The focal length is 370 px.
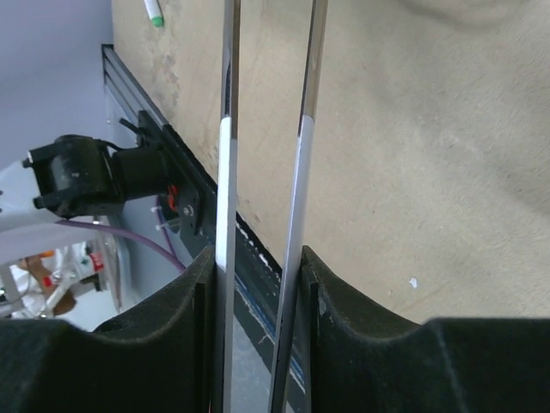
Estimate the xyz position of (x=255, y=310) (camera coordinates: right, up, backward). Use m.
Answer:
(-0.020, -0.104, -0.369)

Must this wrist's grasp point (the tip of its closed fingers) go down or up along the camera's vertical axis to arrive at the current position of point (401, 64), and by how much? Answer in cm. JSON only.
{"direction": "up", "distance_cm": 8.9}

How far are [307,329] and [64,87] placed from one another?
0.687m

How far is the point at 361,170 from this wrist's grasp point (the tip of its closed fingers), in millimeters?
105

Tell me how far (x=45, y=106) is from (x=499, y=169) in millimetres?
699

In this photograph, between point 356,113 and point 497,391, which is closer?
point 497,391

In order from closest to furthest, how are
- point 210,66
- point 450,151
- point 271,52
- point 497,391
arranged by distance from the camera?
1. point 497,391
2. point 450,151
3. point 271,52
4. point 210,66

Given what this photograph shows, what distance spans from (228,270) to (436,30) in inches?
5.63

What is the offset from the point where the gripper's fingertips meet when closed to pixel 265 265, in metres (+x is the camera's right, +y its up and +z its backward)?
(-0.002, -0.037, -0.194)

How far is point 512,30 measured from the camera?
0.480 feet

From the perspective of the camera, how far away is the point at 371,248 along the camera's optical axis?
23.4cm

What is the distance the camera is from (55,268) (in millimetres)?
1180

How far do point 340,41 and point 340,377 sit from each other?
0.199 meters

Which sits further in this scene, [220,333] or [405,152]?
[405,152]

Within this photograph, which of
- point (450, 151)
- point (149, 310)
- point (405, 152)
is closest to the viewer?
point (149, 310)

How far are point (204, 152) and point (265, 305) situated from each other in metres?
0.172

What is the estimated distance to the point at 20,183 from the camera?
0.375 m

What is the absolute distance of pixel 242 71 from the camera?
0.305 m

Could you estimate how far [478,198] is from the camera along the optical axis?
173 mm

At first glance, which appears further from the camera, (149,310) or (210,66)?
(210,66)

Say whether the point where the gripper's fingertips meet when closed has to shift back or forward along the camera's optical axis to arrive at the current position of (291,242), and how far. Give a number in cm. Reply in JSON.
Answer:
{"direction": "back", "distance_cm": 2.2}

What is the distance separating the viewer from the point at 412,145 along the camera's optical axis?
7.64 inches

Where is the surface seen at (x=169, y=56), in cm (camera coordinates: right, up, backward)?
(-12.0, 17.0, -41.8)

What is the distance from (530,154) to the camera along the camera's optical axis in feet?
0.497

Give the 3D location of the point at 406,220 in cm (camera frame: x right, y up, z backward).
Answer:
(7.3, -0.8, -20.7)

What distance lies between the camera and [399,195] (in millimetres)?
208

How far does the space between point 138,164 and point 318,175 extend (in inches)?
10.52
